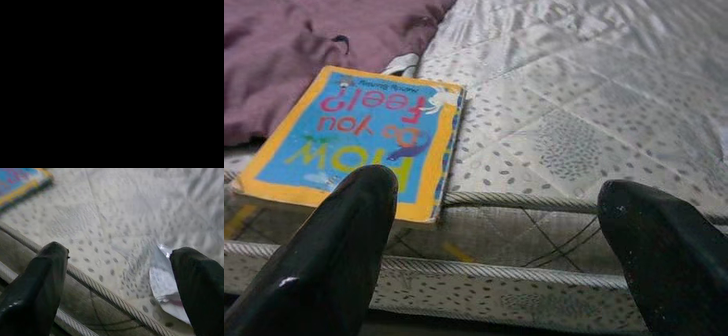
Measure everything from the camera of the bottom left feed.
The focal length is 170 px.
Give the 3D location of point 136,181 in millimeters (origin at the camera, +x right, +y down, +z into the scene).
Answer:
(55, -163, 392)

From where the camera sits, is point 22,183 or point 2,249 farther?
point 22,183

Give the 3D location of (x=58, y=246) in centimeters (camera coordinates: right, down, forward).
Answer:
(-2.9, -0.3, 9.2)

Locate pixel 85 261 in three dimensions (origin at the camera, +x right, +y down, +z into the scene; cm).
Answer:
(-3.7, 1.3, 23.6)

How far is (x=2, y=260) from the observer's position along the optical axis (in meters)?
0.282

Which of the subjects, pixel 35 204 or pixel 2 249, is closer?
pixel 2 249

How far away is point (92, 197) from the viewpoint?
1.102ft

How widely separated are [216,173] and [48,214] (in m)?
0.433

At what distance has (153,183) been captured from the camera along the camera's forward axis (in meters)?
0.390

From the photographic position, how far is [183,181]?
40.8cm

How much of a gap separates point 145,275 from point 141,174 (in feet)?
0.956

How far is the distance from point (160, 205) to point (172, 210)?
0.024 m

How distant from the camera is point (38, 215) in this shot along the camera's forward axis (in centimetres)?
28.9

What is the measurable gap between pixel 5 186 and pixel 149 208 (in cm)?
27.2

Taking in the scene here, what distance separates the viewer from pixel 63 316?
248 mm

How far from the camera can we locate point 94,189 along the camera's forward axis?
13.98 inches

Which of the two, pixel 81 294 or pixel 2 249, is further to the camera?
pixel 2 249

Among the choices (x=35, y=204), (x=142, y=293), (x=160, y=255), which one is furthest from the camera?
(x=35, y=204)

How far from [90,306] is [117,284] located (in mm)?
43

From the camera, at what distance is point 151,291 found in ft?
0.705

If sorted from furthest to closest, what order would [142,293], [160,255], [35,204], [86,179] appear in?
[86,179] → [35,204] → [160,255] → [142,293]

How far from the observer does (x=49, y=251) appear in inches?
3.29

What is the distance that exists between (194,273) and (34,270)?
0.221 feet
